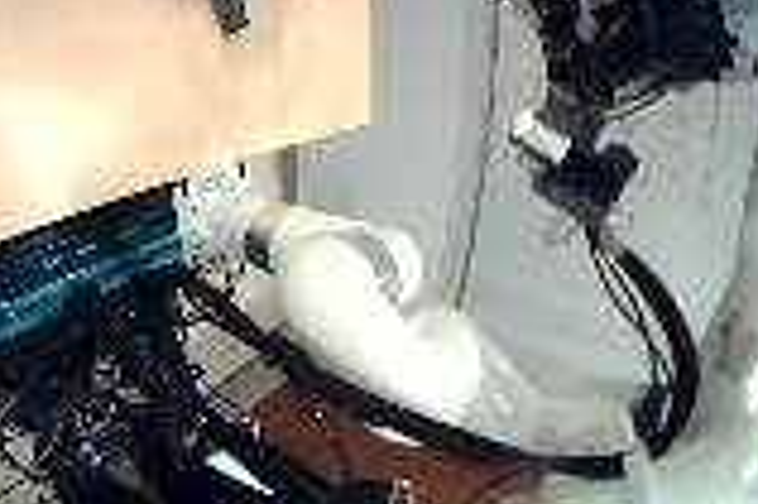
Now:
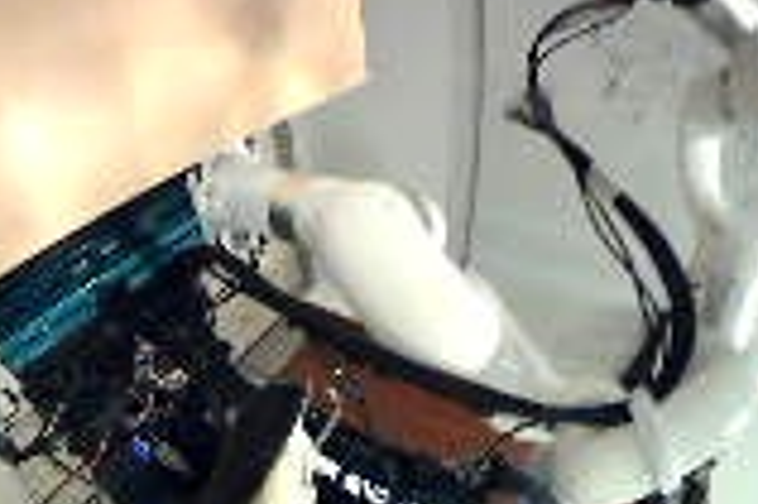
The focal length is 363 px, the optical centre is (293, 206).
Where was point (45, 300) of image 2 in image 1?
[14, 287]
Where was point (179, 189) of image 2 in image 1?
[164, 202]
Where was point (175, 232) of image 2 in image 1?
[153, 245]
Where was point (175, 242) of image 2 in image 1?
[152, 254]
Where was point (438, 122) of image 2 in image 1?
[442, 172]
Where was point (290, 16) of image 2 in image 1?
[299, 47]
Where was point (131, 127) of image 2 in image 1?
[124, 131]
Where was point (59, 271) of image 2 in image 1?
[33, 260]
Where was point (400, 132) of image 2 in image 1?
[403, 177]
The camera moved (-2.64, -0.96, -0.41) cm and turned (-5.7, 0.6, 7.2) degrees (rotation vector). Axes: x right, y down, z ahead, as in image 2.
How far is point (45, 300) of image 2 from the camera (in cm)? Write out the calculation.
Match in image 1: (14, 287)
Lens distortion: too large to triangulate
Depth by eye: about 36.4 cm
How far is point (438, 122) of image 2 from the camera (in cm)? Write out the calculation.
Match in image 1: (442, 172)
Lens distortion: too large to triangulate
Depth by eye: about 114.6 cm
